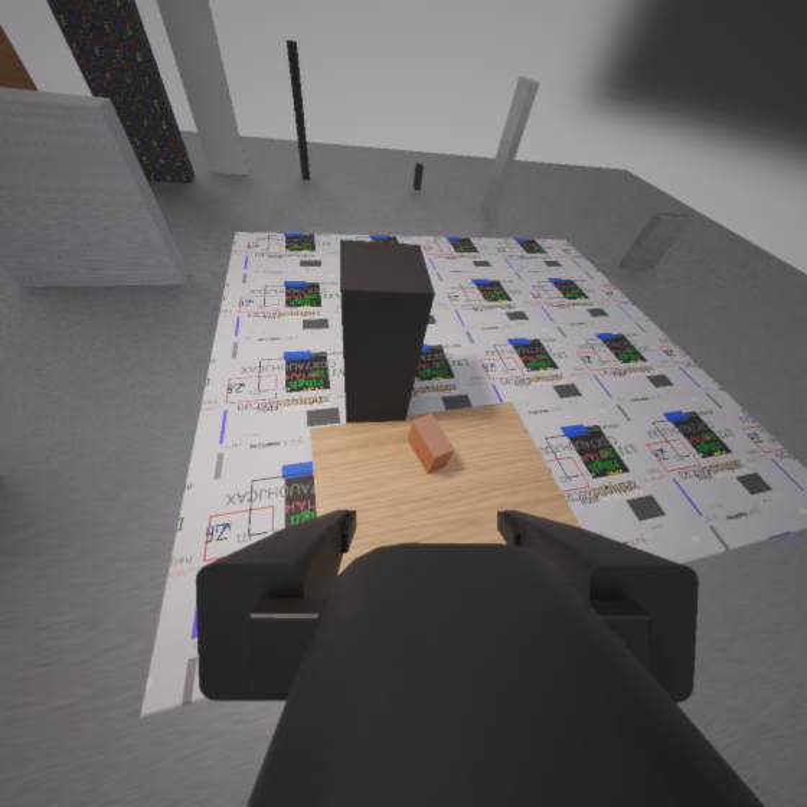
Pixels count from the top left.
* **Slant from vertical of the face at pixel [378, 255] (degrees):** 90
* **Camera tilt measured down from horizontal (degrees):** 52
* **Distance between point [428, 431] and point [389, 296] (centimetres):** 20.2
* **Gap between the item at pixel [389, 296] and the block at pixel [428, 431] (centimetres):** 3.2
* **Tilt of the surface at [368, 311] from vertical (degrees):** 0
